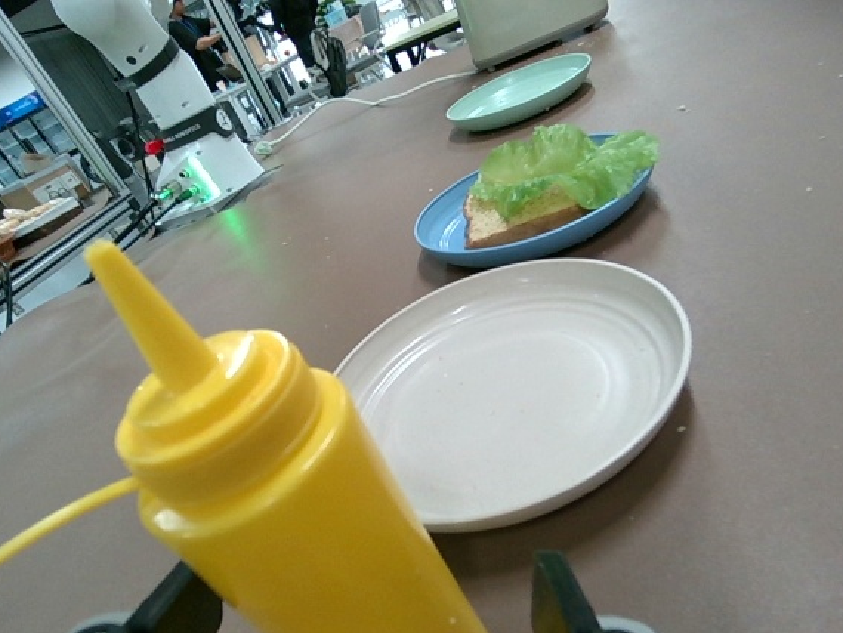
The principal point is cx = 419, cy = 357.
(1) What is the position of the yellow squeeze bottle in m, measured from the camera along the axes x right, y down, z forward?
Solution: (-0.026, 0.023, 0.098)
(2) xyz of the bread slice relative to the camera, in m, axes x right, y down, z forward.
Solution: (0.091, -0.105, 0.424)
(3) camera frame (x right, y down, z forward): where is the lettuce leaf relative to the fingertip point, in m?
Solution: (0.119, -0.208, 0.279)
